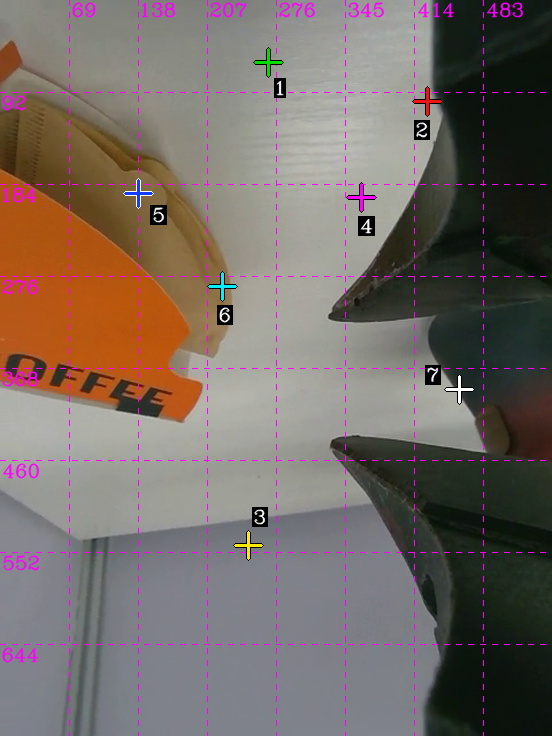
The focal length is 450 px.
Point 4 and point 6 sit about 8.5 cm from each other.
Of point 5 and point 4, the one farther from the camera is point 4.
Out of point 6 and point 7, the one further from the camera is point 7.
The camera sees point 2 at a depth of 18.6 cm.
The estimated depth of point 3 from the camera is 73.5 cm.
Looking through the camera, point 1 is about 16.6 cm away.
